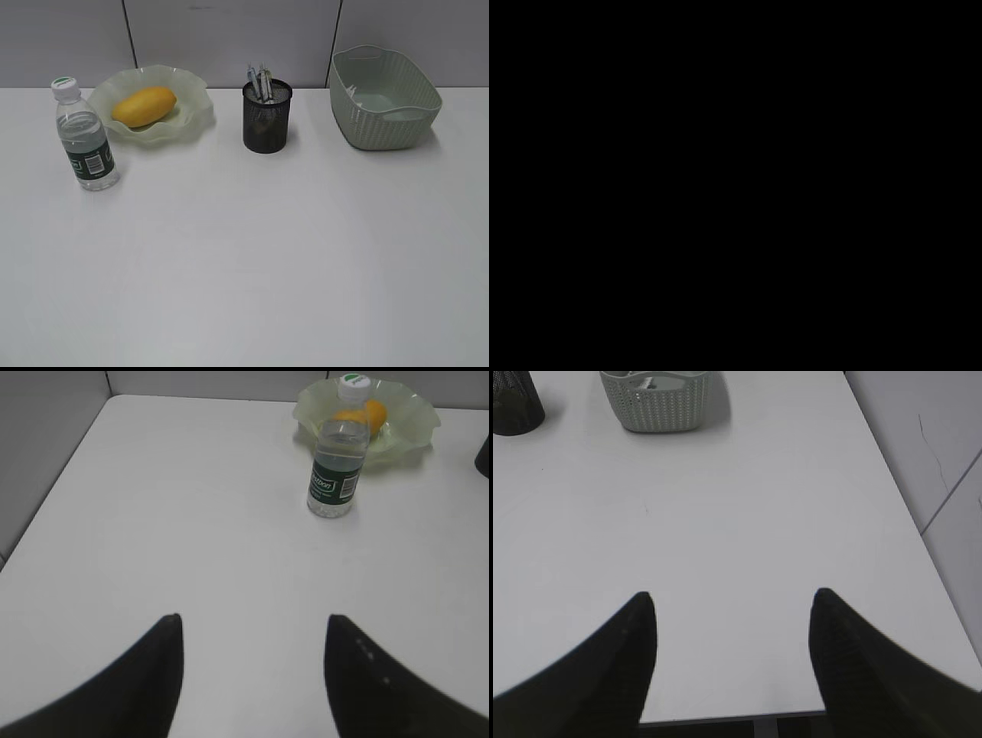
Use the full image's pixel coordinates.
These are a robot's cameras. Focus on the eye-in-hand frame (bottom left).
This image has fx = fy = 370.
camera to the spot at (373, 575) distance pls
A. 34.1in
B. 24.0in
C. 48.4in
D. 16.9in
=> D
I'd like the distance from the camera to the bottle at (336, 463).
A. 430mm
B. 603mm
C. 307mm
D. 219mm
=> A
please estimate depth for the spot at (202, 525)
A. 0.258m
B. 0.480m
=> B
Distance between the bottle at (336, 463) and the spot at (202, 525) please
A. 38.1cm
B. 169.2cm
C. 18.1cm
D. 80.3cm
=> C
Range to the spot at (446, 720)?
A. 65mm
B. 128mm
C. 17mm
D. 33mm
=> A
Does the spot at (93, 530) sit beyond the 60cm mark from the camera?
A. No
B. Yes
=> A
